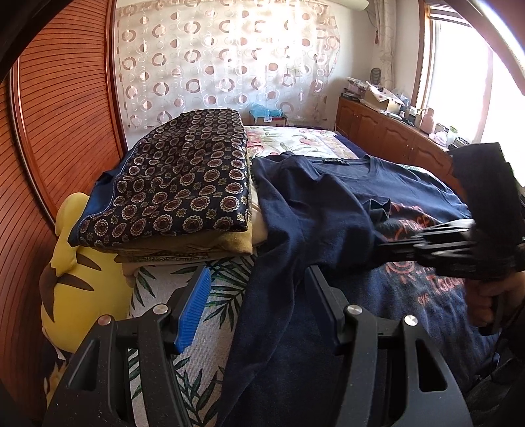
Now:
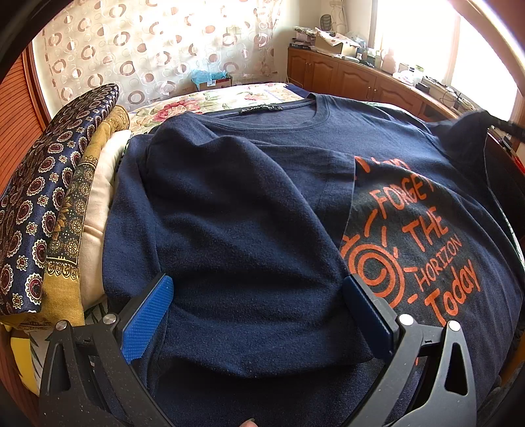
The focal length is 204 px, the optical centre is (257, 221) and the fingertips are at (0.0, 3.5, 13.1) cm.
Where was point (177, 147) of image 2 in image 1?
[300, 175]
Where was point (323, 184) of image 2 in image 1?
[375, 212]
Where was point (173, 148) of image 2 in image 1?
[297, 175]
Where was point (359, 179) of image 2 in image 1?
[392, 213]
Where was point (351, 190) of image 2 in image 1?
[387, 217]
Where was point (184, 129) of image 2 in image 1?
[303, 166]
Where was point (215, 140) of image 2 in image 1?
[319, 177]
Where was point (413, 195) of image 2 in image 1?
[422, 226]
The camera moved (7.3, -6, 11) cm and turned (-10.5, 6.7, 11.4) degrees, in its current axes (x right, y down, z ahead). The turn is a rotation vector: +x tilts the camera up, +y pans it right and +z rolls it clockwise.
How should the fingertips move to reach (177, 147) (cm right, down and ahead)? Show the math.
Match in image 1: (300, 175)
Lens distortion: too large to triangulate
Depth by eye ≈ 14.3 cm
Right of the camera ≈ -6.3 cm
Down from the camera ≈ -5.8 cm
From the fingertips = (right, down, depth) − fingertips = (-6.3, -5.8, 14.3) − (0.0, 3.5, 13.1) = (-6.3, -9.3, 1.2) cm
Between the fingers? no
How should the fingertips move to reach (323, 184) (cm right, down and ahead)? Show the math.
Match in image 1: (375, 212)
Lens distortion: too large to triangulate
Depth by eye ≈ 13.9 cm
Right of the camera ≈ 4.7 cm
Down from the camera ≈ -2.6 cm
From the fingertips = (right, down, depth) − fingertips = (4.7, -2.6, 13.9) − (0.0, 3.5, 13.1) = (4.7, -6.1, 0.8) cm
Between the fingers? no
